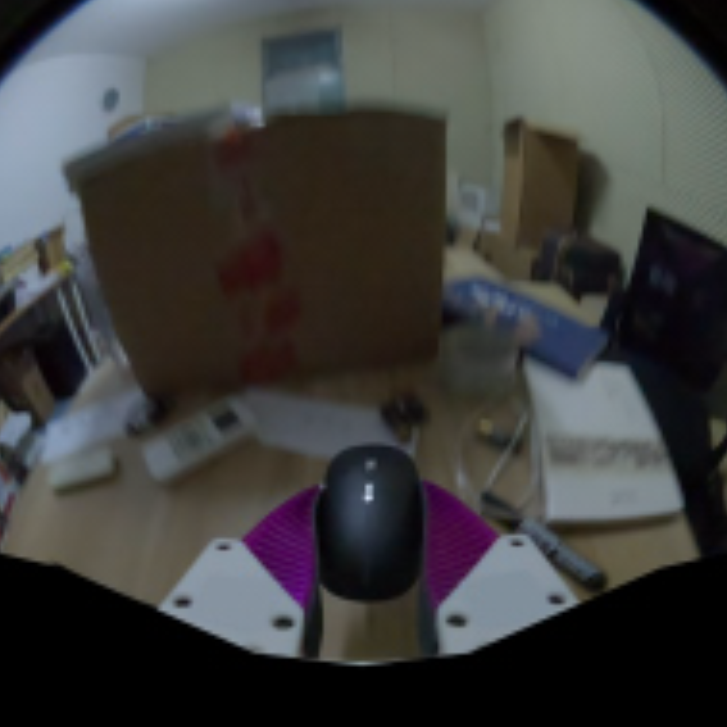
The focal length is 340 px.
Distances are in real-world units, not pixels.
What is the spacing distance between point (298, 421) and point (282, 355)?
0.272ft

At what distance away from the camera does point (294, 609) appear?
67mm

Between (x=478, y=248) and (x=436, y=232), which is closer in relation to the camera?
(x=436, y=232)

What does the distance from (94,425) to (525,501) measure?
533 mm

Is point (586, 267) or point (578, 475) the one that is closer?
point (578, 475)

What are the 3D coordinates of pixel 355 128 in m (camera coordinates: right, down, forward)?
(-0.007, -0.223, 0.263)

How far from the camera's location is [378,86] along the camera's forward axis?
8.437 feet

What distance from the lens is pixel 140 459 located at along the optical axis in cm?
30.9

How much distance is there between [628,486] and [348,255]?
14.51 inches

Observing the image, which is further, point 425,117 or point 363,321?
point 363,321

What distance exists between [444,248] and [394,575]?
333mm

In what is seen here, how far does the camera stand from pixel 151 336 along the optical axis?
34.4 cm

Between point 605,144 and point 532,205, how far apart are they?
2.243 ft

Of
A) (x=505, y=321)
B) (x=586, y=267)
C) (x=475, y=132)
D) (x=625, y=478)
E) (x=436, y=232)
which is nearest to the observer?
(x=625, y=478)

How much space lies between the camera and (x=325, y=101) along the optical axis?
105.52 inches

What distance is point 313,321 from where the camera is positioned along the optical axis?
0.374 meters

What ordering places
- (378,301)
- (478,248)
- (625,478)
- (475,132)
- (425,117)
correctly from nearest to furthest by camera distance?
(625,478) < (425,117) < (378,301) < (478,248) < (475,132)

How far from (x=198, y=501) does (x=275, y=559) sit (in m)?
0.231

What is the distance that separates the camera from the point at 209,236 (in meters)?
0.296

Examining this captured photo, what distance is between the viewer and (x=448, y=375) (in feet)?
1.275

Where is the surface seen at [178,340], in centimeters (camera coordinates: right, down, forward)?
(-21.8, -2.7, 35.4)

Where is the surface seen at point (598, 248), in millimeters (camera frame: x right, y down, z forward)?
(1145, -559, 1268)

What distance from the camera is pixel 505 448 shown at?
306 millimetres
